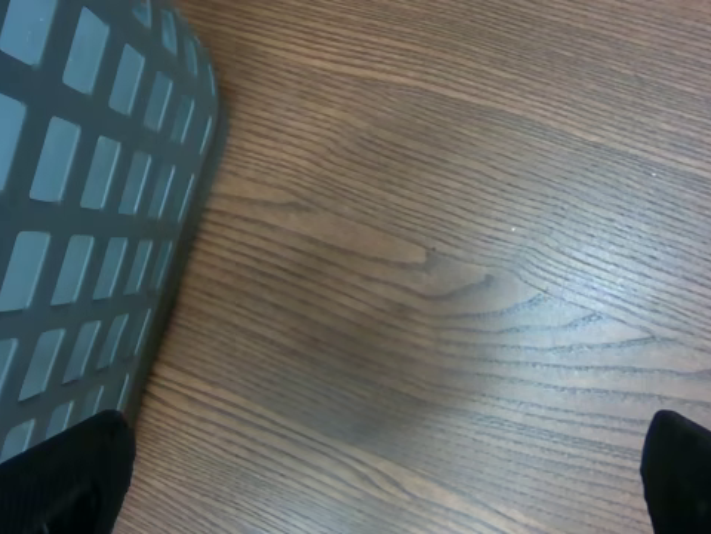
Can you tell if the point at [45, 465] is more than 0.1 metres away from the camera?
no

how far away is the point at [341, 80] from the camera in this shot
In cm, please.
28.8 centimetres or so.

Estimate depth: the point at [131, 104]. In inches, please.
Close to 7.2 inches.

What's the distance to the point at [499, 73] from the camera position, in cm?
The camera is 27.3 centimetres from the point at [499, 73].

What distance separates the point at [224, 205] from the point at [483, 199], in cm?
I'd say 15.5 centimetres.

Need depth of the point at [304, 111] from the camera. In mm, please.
Approximately 291 millimetres.

